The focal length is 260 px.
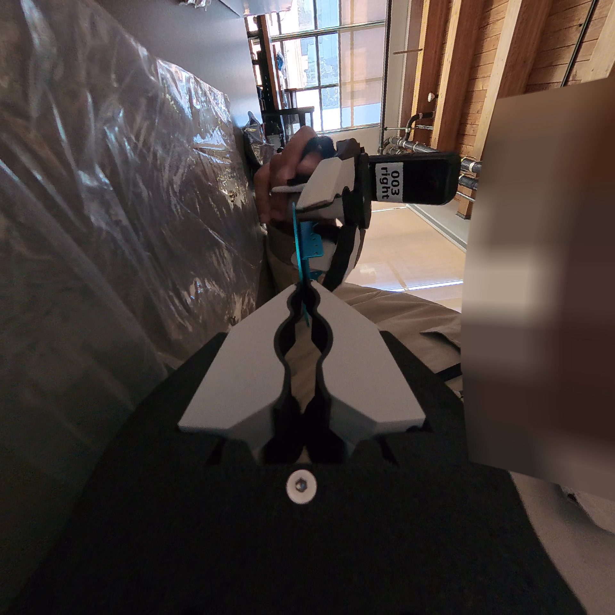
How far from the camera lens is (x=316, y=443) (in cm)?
25.6

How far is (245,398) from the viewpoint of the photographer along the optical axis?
71mm

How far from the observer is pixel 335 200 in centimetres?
24.7

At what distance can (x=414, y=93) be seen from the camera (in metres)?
4.581

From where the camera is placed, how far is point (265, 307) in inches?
4.29

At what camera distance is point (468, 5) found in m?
3.266

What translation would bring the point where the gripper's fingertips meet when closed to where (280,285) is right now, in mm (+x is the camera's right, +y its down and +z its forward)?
(-45, -21, 269)

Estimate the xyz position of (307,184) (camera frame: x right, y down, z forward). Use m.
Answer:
(0.000, -0.079, 0.166)

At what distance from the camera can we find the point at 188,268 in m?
0.130

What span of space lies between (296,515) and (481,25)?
5436 mm

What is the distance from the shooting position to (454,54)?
3.543m

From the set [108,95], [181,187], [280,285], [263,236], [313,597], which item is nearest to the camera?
[313,597]

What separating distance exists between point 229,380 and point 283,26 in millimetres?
6652

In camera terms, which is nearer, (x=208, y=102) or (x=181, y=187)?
(x=181, y=187)

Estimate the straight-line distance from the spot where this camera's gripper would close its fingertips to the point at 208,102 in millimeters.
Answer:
165

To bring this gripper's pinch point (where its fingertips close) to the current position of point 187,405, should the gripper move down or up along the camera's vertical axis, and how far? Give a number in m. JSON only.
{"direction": "down", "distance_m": 0.041}

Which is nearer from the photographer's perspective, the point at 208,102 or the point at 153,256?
the point at 153,256

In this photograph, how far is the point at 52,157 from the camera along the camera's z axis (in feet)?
0.209

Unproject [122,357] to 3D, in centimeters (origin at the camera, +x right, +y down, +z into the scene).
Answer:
(-5.6, 1.5, 7.9)

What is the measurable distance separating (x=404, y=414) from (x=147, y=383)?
3.26 inches

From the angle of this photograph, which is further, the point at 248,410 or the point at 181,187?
the point at 181,187

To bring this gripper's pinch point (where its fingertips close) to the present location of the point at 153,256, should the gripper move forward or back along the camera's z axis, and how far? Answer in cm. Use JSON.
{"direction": "back", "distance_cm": 5.2}

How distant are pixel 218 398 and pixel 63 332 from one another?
0.131 ft

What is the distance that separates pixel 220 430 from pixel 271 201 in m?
0.246

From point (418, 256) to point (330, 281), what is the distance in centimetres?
330.5

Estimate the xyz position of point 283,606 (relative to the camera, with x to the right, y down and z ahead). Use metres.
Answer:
(-0.003, 0.043, 0.037)

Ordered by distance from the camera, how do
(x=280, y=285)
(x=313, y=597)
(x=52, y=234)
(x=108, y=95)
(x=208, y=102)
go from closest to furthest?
(x=313, y=597)
(x=52, y=234)
(x=108, y=95)
(x=208, y=102)
(x=280, y=285)
